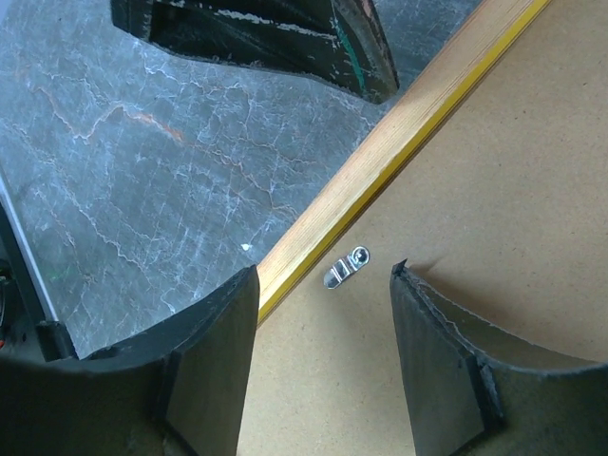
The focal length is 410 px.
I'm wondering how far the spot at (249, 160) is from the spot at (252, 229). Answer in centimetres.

3.6 cm

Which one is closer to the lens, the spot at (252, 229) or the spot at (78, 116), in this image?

The spot at (252, 229)

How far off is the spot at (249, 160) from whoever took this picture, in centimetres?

21.3 cm

